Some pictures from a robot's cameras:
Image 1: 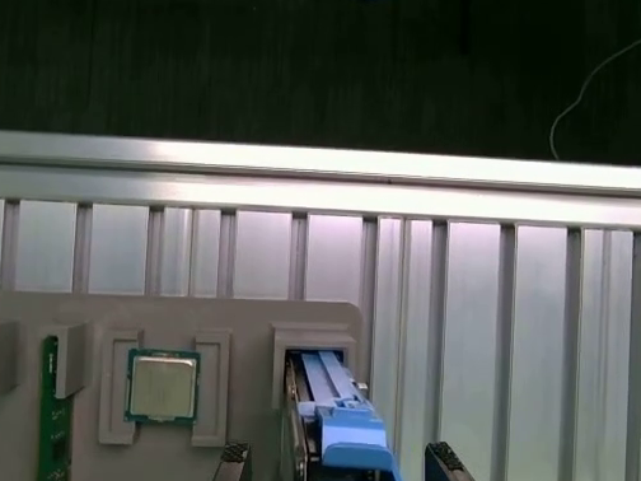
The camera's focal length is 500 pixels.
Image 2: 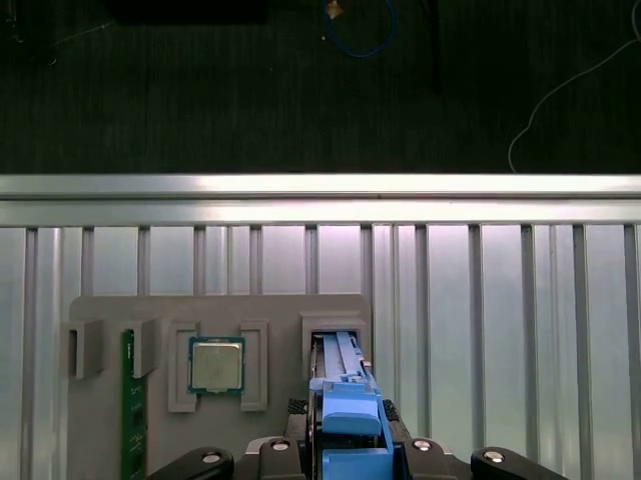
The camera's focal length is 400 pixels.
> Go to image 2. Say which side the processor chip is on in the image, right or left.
left
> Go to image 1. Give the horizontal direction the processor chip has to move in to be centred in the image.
right
